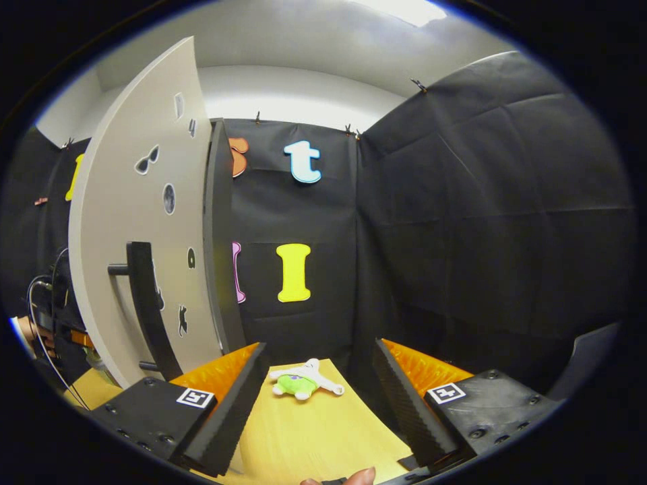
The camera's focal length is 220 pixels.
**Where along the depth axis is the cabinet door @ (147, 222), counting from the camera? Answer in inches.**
Maybe 5.9 inches.

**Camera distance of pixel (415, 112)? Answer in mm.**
Approximately 615 millimetres.

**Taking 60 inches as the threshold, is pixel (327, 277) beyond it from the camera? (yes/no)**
no

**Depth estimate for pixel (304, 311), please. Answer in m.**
It's roughly 0.917 metres from the lens.

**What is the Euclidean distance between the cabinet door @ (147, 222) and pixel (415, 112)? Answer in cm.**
Just about 86.5 centimetres.

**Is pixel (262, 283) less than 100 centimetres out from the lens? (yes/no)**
yes

